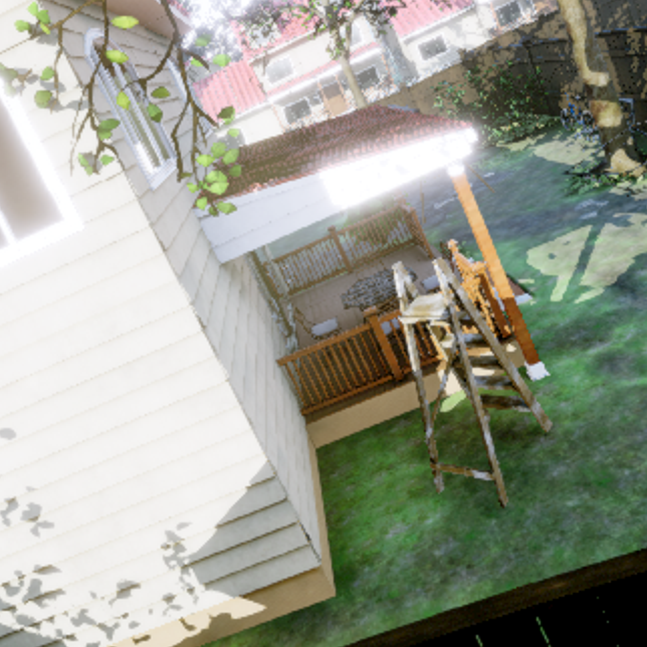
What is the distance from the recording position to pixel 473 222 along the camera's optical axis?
24.7 ft

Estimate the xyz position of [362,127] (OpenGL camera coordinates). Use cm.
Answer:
(58, 301, -960)

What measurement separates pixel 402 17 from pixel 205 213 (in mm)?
40786

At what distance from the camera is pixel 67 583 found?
6275 millimetres

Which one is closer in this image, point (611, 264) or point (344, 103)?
point (611, 264)

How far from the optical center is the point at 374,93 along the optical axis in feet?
139

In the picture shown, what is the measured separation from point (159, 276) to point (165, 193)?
1.15 metres

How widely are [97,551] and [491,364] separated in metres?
4.25

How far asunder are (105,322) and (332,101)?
40.1 meters

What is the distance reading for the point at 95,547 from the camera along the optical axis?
6.18 meters

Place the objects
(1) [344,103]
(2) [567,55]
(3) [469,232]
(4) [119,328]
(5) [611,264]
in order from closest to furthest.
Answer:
(4) [119,328]
(5) [611,264]
(3) [469,232]
(2) [567,55]
(1) [344,103]

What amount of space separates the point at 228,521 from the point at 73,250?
9.33 feet

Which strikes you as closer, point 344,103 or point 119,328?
point 119,328

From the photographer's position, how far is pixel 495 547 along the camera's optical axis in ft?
20.9

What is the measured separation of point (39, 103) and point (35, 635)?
5.05 meters

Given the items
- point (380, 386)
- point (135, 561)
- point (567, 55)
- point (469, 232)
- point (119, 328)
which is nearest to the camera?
point (119, 328)

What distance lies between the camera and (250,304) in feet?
27.3

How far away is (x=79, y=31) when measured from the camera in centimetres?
515

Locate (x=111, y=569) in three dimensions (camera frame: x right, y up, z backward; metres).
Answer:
(-2.01, -2.24, -6.28)

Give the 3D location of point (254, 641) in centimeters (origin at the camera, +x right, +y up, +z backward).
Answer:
(-69, -285, -646)

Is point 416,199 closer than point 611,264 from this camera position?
No

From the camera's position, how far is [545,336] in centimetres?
905

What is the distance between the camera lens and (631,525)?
6.04m
